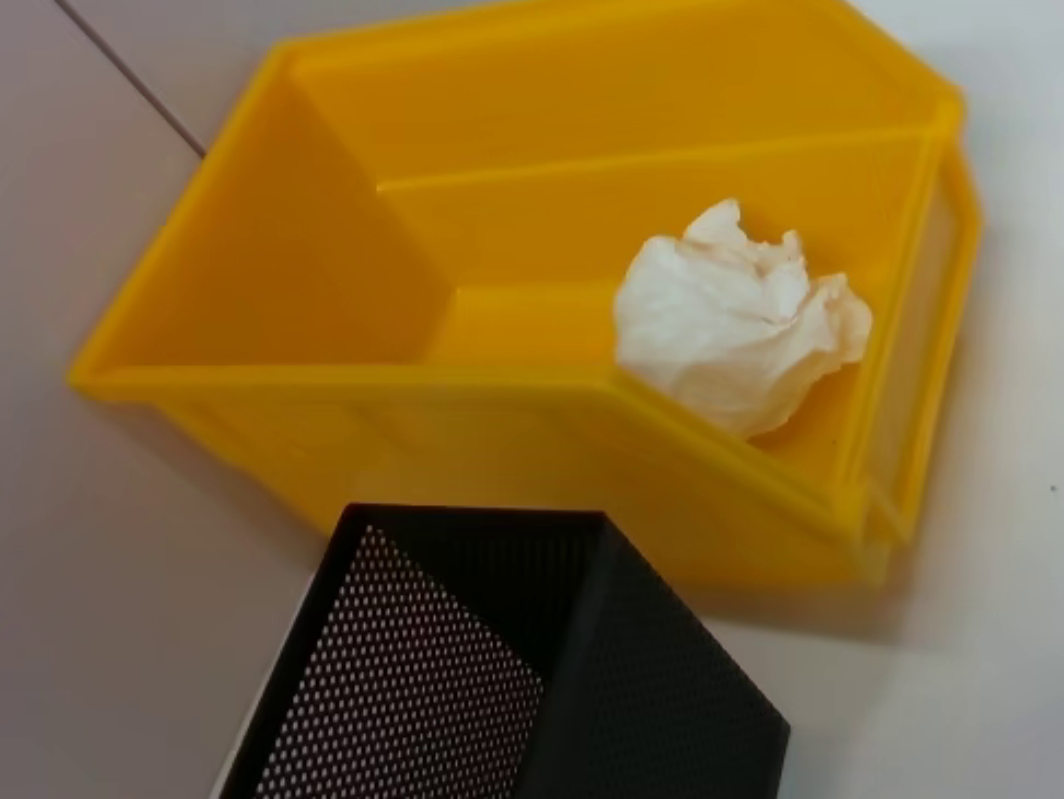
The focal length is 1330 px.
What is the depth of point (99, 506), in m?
0.39
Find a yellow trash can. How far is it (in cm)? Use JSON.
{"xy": [364, 307], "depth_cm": 46.7}
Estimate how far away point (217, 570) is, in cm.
42.6
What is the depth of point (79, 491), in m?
0.39
